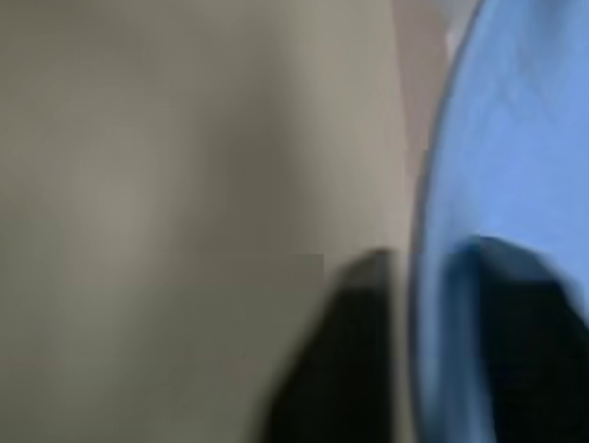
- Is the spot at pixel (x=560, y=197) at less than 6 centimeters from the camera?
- No
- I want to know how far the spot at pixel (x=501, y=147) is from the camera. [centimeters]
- Estimated at 9.9 centimeters.
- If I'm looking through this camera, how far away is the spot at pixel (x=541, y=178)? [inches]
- About 4.1 inches.
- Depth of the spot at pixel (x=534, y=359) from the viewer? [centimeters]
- 6.7 centimeters.
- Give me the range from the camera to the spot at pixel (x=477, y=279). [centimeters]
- I'd say 7.7 centimeters.
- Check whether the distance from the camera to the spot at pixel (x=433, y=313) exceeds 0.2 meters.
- No
